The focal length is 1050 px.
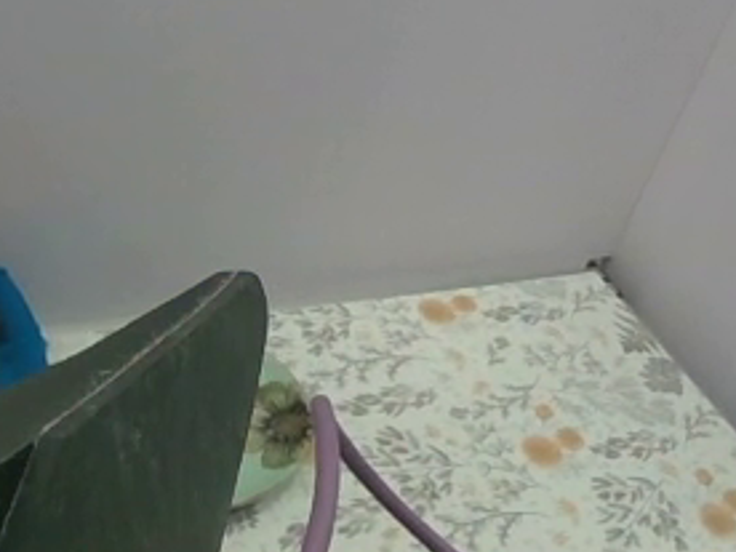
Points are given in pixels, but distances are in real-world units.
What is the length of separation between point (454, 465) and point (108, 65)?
455mm

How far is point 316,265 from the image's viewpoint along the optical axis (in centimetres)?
108.0

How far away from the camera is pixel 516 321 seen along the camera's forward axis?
115.5 centimetres

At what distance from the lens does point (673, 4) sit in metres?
1.057

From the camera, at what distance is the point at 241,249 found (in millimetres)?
1024

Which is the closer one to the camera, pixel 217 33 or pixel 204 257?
pixel 217 33

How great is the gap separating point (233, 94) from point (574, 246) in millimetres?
517

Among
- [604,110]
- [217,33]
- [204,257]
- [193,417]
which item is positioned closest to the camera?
[193,417]

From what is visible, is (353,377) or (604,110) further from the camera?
(604,110)

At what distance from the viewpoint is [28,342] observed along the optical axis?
34.88 inches

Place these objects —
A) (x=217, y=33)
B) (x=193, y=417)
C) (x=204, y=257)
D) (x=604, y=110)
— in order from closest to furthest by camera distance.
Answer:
(x=193, y=417), (x=217, y=33), (x=204, y=257), (x=604, y=110)

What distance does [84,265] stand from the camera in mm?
960

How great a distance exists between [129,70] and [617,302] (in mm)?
650

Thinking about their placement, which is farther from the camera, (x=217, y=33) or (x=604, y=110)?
(x=604, y=110)

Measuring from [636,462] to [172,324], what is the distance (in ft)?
3.162

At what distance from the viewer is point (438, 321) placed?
1.119m

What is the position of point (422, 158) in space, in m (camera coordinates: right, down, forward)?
(0.056, -0.118, 1.048)

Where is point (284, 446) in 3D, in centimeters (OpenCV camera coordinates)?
(-6.7, 14.2, 91.6)

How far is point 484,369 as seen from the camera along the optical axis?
3.540ft

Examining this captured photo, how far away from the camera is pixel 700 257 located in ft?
3.878

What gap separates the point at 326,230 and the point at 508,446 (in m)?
0.275

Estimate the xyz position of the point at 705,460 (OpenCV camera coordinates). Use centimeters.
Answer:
(34.5, 18.9, 105.6)

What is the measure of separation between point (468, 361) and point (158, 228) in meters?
0.336
